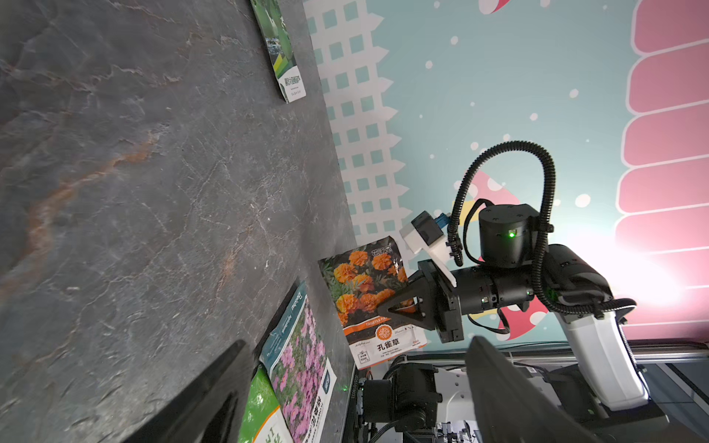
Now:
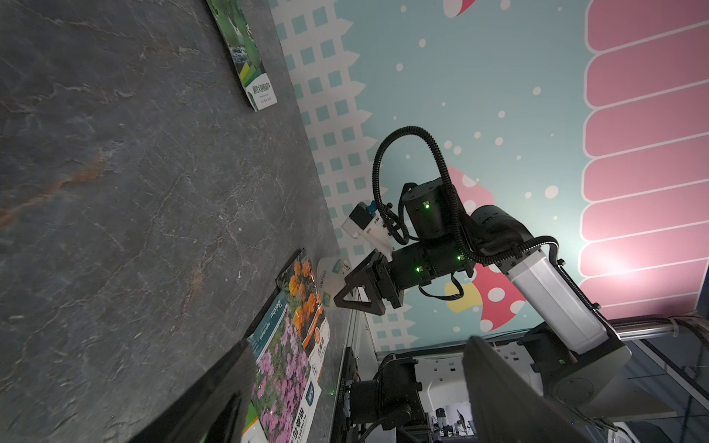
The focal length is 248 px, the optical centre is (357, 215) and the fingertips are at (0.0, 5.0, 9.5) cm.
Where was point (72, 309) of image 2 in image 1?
[120, 285]
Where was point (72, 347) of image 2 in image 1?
[119, 322]
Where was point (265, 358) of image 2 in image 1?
[287, 351]
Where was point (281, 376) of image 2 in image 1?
[301, 368]
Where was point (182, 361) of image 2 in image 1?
[214, 345]
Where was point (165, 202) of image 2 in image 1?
[203, 187]
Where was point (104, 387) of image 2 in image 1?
[145, 363]
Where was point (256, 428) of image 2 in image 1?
[277, 417]
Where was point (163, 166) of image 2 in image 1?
[203, 152]
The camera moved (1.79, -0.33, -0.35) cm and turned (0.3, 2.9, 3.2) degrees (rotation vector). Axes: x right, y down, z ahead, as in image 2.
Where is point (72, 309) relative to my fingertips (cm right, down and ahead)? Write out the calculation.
Match in image 1: (120, 285)
Lens distortion: small
Without the rotation = (120, 285) rotated by (-0.3, -2.9, -3.2) degrees = (99, 304)
Disparity in x = 99 - 72 = 27 px
Pixels from centre = 99 - 357 = -258 px
Depth = (focal length · move right - pixels from centre · move ahead) / disparity = (248 · 1.79 - (-258) · (-0.35)) / 27 = (443.92 - 90.3) / 27 = 353.62 / 27 = 13.1 cm
Right of the camera ≈ -15.1 cm
Down from the camera ≈ 4.7 cm
Offset = (right, down, depth) - fingertips = (-15.1, 4.7, 13.1) - (0.0, 5.0, 9.5) = (-15.1, -0.3, 3.6) cm
Would the fingertips close on that exact spot? no
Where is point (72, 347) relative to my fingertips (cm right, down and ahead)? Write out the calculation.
Match in image 1: (119, 322)
Lens distortion: small
Without the rotation = (119, 322) rotated by (-0.3, -2.9, -3.2) degrees = (100, 343)
Disparity in x = 100 - 72 = 28 px
Pixels from centre = 100 - 357 = -257 px
Depth = (focal length · move right - pixels from centre · move ahead) / disparity = (248 · 1.79 - (-257) · (-0.35)) / 28 = (443.92 - 89.95) / 28 = 353.97 / 28 = 12.6 cm
Right of the camera ≈ -14.6 cm
Down from the camera ≈ 6.3 cm
Offset = (right, down, depth) - fingertips = (-14.6, 6.3, 12.6) - (0.0, 5.0, 9.5) = (-14.6, 1.3, 3.1) cm
Would the fingertips close on that exact spot? no
